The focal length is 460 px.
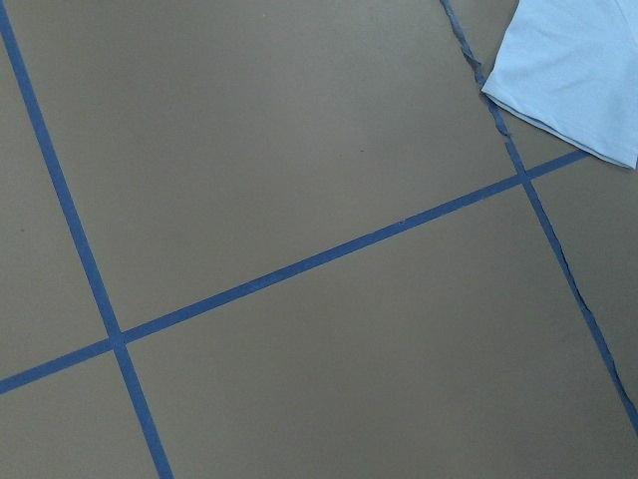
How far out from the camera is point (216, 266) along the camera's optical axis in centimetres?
39.7

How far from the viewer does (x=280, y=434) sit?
385mm

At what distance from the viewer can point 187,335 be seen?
386mm

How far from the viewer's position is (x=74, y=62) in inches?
15.98

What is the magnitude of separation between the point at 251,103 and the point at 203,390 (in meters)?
0.255

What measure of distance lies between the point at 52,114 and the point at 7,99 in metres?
0.039

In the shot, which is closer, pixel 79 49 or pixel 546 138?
pixel 79 49

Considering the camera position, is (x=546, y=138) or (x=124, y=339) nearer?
(x=124, y=339)

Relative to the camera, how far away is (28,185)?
385 mm

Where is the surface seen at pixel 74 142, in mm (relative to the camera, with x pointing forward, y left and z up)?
(396, 210, 85)

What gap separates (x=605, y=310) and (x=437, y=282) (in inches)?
6.75

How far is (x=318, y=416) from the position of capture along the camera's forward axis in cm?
39.1

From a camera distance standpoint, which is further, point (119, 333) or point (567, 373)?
point (567, 373)

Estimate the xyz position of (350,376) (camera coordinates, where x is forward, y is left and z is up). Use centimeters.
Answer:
(40.0, -2.7, -11.6)

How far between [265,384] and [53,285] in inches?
7.52

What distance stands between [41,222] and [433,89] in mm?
373

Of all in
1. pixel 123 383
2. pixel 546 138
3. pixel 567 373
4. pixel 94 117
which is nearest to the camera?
pixel 123 383

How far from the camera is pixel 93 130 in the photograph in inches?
15.73

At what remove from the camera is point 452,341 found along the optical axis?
1.371 ft

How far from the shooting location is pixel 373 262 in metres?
0.418

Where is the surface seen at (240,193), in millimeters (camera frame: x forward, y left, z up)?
(410, 70, 43)

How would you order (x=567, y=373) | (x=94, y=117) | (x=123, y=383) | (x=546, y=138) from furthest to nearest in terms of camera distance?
(x=546, y=138), (x=567, y=373), (x=94, y=117), (x=123, y=383)

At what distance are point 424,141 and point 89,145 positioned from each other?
0.989ft
